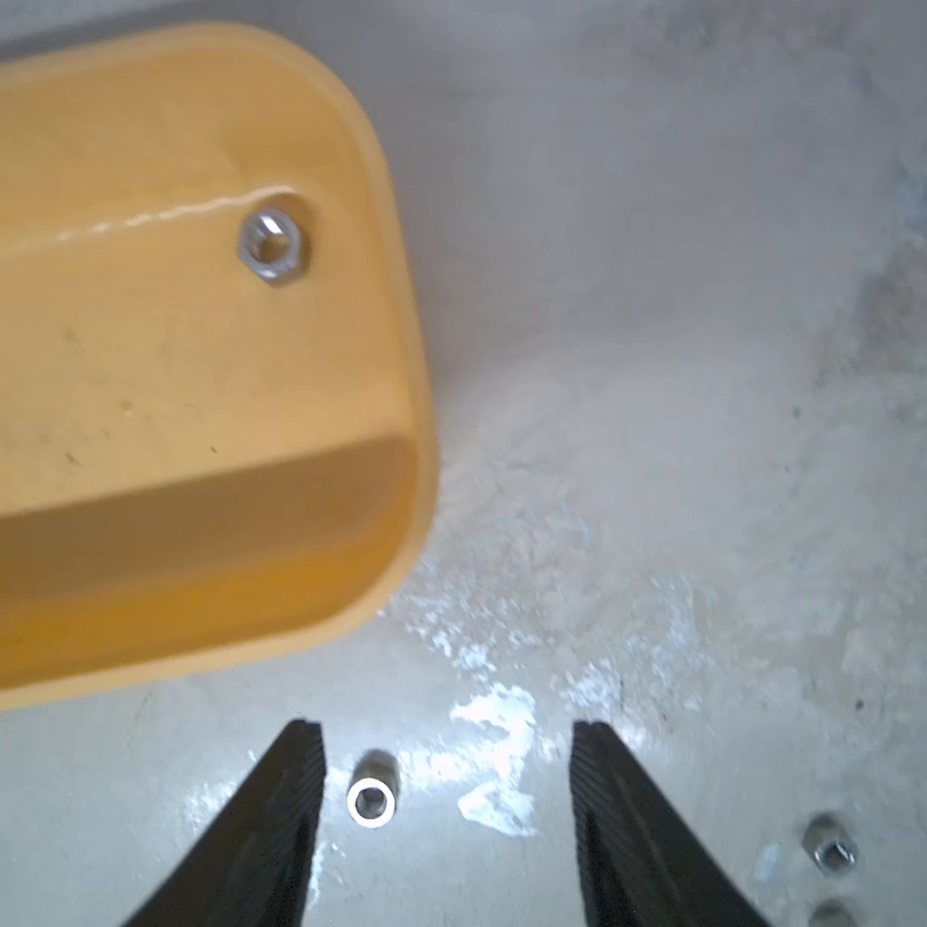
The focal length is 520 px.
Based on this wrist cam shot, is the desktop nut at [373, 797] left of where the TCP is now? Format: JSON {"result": true}
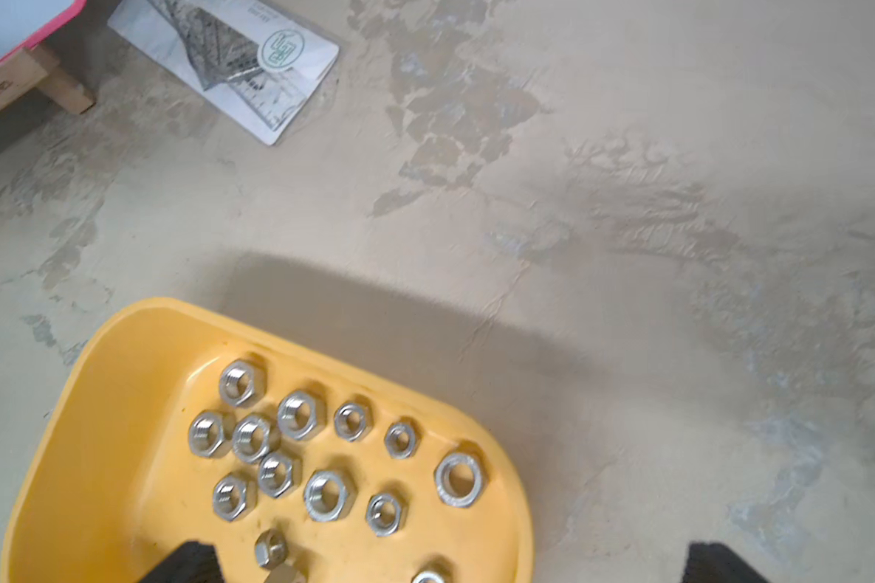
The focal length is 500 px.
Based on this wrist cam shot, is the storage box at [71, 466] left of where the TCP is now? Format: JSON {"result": true}
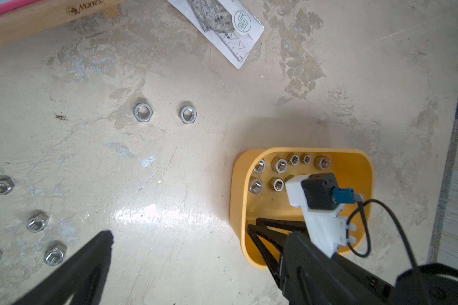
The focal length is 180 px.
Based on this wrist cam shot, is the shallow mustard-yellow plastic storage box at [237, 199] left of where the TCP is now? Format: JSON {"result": false}
